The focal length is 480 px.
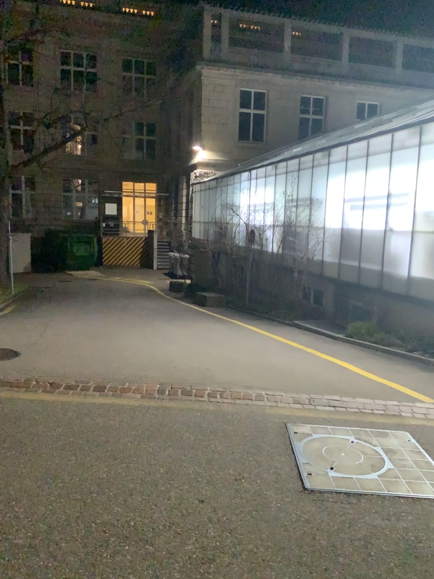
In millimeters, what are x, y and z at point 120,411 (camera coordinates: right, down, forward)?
(-866, 1155, 4316)

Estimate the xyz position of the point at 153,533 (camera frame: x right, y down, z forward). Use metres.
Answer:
(-0.34, 1.38, 2.65)

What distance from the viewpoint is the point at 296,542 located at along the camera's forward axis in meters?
2.65

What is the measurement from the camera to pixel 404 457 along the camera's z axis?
12.3 feet

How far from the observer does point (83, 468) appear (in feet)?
10.8

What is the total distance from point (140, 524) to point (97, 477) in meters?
0.60

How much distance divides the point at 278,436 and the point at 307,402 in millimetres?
861

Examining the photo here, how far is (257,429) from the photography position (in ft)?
13.5

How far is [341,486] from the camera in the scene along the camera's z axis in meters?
3.24

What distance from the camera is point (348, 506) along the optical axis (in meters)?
3.02

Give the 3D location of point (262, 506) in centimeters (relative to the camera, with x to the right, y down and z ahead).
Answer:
(29, 138, 297)

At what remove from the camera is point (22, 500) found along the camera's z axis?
289cm

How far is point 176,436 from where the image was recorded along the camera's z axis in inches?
154

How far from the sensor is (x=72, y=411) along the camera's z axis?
4.24 m
